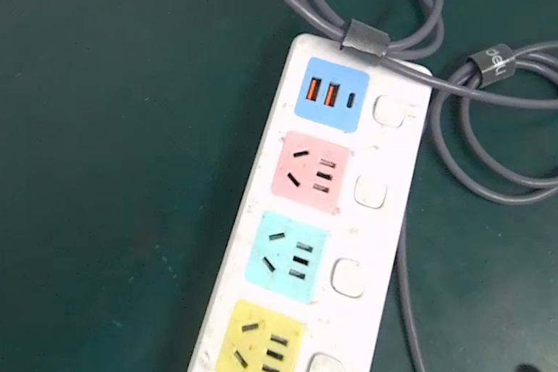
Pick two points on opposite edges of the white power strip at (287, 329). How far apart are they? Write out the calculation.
True size ≈ 7.7 cm
Opposite edges: (209, 305), (372, 356)
Apparent size = sqrt((372 - 209)^2 + (356 - 305)^2) = 171 px
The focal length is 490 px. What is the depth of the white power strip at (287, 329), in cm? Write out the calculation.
Depth = focal length * true size / apparent size = 490 * 7.7 / 171 = 22.1 cm
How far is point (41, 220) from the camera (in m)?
0.279
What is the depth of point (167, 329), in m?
0.255
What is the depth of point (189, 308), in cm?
25.8
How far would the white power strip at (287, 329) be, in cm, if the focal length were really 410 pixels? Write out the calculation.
Depth = focal length * true size / apparent size = 410 * 7.7 / 171 = 18.5 cm
